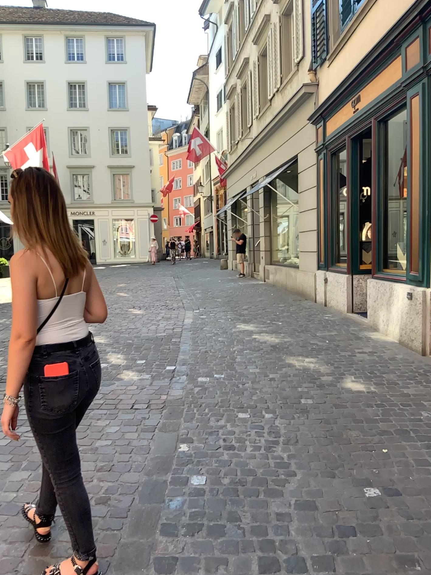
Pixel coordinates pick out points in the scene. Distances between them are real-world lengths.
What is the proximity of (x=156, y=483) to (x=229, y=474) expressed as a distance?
1.32ft

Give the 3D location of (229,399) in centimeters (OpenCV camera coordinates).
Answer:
(12, 89, 390)

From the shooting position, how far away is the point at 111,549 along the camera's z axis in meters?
2.08

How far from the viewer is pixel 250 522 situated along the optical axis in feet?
7.37

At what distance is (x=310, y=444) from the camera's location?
3.04 m

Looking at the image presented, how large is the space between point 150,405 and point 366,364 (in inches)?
85.7

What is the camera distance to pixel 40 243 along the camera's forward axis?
1704 mm

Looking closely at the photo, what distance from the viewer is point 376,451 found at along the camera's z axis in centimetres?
290

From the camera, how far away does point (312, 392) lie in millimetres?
4021

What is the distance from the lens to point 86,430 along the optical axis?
131 inches

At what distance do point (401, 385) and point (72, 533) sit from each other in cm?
305

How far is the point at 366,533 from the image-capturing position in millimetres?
2136

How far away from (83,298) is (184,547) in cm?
115

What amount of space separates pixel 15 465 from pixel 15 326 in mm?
1524

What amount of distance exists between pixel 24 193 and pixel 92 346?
2.06ft

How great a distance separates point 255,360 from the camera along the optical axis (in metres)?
4.99

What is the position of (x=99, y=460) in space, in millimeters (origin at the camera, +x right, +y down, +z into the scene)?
(-680, 1018, 2873)

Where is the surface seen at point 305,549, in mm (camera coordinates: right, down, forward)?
(377, 1100, 2052)
